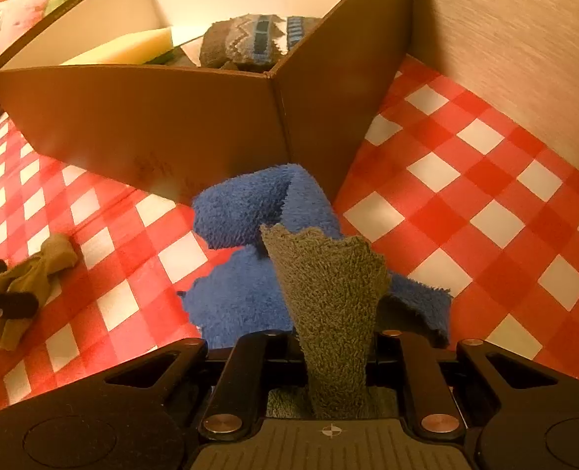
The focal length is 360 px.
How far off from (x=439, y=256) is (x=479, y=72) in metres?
0.17

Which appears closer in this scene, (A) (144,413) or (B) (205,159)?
(A) (144,413)

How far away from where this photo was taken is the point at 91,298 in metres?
0.22

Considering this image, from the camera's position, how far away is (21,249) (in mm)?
261

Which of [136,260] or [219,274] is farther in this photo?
[136,260]

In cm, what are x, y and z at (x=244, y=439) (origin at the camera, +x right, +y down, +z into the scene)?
(-0.8, 3.4, 5.4)

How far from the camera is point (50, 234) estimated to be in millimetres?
261

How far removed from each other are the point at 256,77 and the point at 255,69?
17.7cm

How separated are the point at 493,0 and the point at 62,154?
381 millimetres

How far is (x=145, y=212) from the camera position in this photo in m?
0.25

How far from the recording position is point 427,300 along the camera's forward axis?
0.503 feet

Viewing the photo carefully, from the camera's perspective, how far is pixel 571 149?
20.5 cm

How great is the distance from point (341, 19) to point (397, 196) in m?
0.12

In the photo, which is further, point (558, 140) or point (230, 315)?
point (558, 140)

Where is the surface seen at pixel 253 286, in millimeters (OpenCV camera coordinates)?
(-16, 22, 160)

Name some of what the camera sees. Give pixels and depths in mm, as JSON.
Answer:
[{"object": "patterned sock", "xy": [252, 41], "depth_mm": 265}, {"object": "brown box", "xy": [159, 123], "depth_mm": 171}, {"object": "wooden wall", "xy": [554, 8], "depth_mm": 159}, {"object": "yellow sponge", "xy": [129, 46], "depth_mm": 281}, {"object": "grey-and-blue terry cloth", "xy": [332, 296], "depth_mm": 89}]

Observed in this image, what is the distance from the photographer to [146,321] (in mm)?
205

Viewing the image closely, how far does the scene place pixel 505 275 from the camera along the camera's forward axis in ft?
0.59
